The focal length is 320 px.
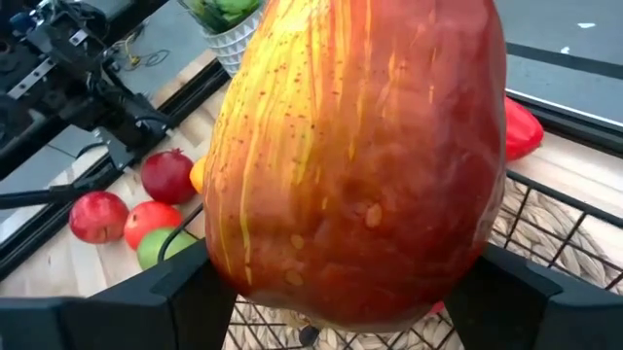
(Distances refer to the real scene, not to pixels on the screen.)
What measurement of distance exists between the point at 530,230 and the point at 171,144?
1.878ft

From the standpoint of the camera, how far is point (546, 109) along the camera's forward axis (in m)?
0.35

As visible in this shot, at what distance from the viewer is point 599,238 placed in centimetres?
27.1

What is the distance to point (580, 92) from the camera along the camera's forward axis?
1226 millimetres

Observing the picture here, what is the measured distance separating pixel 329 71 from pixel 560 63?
172.1cm

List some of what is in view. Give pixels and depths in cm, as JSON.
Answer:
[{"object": "red-and-yellow fruit", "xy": [360, 166], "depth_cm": 6.0}]

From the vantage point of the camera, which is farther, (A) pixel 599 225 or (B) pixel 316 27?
(A) pixel 599 225

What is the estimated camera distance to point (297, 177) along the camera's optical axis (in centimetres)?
6.2

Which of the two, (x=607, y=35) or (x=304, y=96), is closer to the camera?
(x=304, y=96)

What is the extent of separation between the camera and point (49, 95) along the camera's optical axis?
389 millimetres

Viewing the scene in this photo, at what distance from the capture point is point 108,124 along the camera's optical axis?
56.6cm

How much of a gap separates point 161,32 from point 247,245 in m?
2.94

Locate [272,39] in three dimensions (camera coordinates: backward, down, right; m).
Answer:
(-0.068, -0.030, -0.008)

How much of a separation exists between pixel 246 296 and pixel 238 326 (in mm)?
307

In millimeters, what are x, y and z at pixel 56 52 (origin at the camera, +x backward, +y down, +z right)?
(-352, -139, -281)

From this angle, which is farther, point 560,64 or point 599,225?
point 560,64

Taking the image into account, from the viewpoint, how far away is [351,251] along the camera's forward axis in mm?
63

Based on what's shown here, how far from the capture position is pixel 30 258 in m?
0.57
